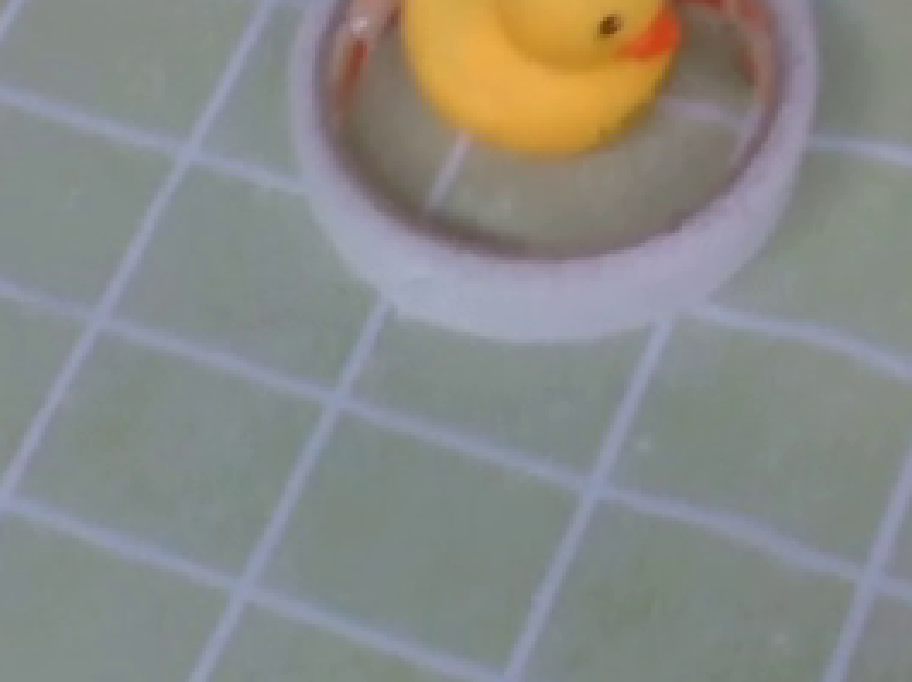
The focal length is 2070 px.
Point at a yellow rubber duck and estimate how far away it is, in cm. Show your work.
Location: (543, 35)
Opposite edges: (404, 51), (668, 7)
Size in the image = √((668 - 404)² + (51 - 7)²) = 268 px
Real size ≈ 4.5 cm
Depth = focal length × real size / size in the image = 2070 × 4.5 / 268 = 34.8 cm
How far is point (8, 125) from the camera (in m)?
0.372
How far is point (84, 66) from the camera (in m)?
0.376
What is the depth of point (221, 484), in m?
0.338
